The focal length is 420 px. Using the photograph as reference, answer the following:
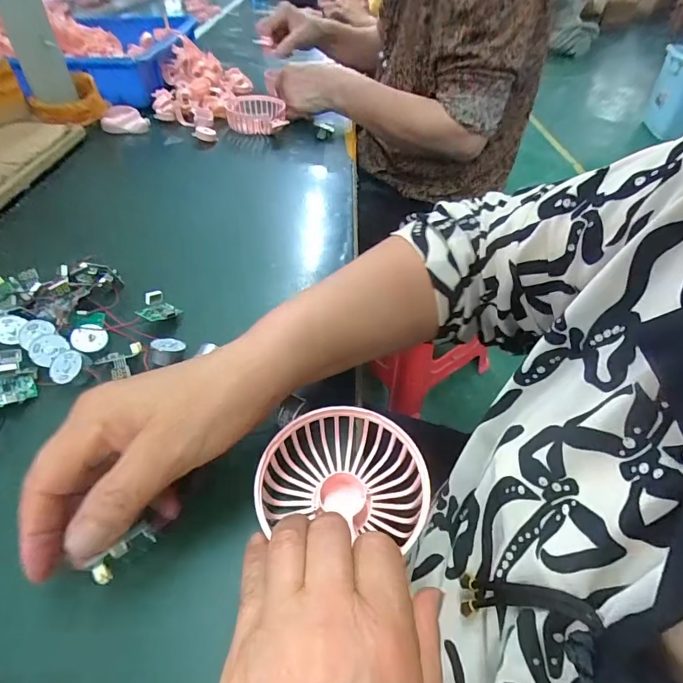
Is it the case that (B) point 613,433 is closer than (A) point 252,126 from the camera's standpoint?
Yes

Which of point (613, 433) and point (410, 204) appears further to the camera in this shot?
point (410, 204)

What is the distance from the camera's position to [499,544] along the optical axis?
0.242 meters

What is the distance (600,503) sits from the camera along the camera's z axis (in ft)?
0.641

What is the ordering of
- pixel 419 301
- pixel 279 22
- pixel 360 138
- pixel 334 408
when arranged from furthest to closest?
pixel 360 138 > pixel 279 22 > pixel 419 301 > pixel 334 408

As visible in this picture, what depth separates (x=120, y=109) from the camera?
0.585 m

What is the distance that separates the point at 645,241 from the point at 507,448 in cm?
13.7

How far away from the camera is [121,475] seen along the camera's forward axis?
18.4 centimetres

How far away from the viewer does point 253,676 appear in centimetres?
14.2

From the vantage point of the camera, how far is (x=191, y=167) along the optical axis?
0.598m

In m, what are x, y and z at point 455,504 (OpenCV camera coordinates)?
(0.083, 0.119, 0.303)

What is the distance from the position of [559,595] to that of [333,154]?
566 mm

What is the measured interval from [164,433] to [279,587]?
0.082m

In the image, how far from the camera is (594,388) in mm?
218

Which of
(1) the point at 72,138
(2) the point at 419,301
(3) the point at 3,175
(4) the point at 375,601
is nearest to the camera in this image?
(4) the point at 375,601

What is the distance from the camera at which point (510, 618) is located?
0.731 ft

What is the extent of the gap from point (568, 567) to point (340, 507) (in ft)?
0.383

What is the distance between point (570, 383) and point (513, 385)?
3.8 cm

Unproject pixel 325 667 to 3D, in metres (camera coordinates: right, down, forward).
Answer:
(-0.005, 0.107, 0.137)

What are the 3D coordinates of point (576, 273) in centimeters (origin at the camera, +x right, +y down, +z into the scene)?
(13.6, -4.0, 24.2)

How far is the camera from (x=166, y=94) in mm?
629

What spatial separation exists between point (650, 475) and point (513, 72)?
0.588 meters

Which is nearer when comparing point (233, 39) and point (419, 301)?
point (419, 301)
